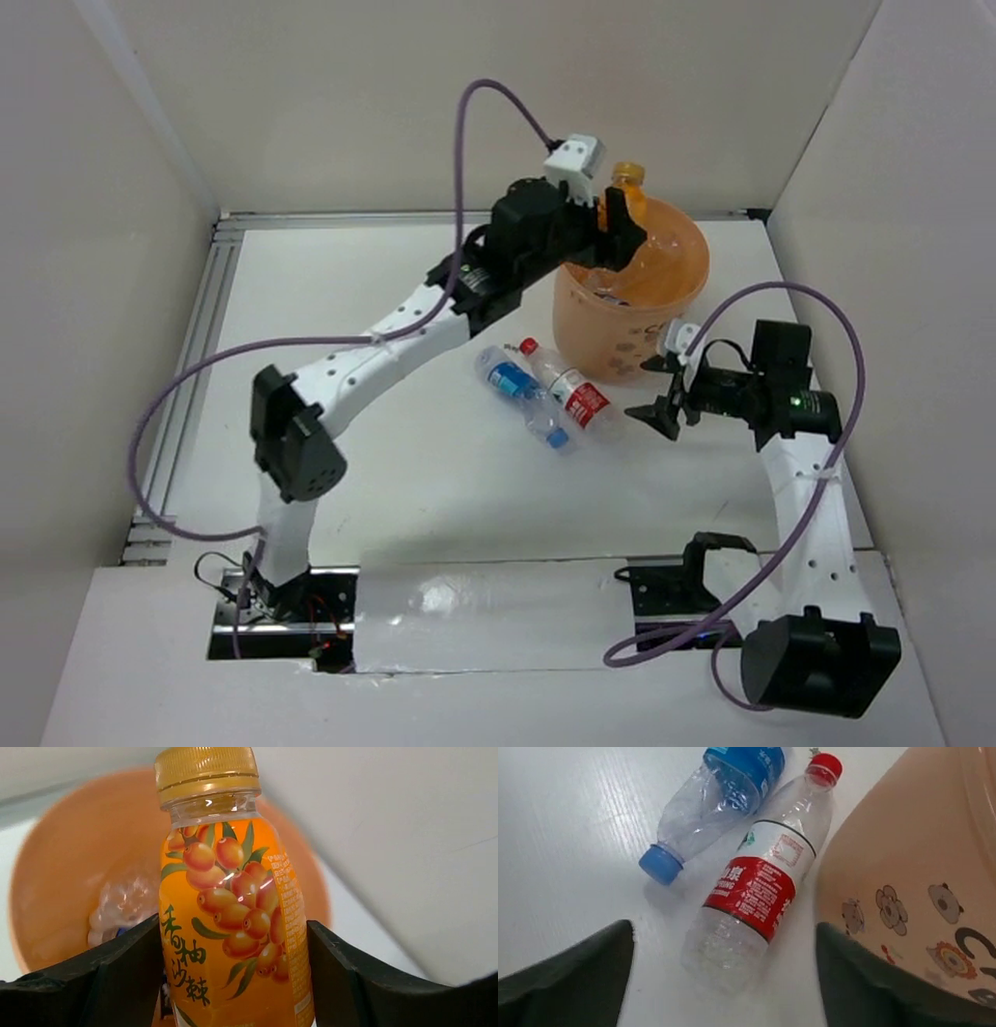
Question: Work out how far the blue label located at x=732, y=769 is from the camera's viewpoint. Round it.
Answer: That's 14 inches.

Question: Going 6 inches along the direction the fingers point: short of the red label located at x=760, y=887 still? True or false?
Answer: False.

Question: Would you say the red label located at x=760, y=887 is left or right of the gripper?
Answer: For the red label located at x=760, y=887, it's right.

